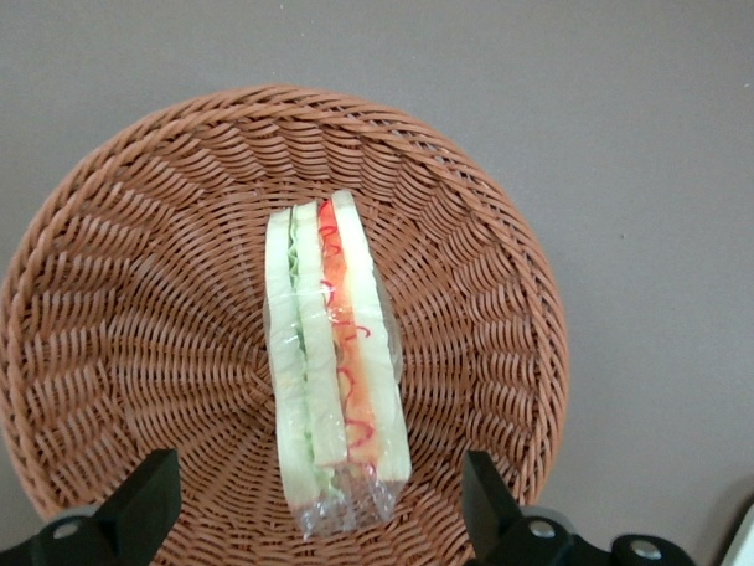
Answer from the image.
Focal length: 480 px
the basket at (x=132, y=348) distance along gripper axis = 123 millimetres
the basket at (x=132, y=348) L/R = left
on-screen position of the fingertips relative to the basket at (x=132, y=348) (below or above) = below
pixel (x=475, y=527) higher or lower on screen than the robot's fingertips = lower
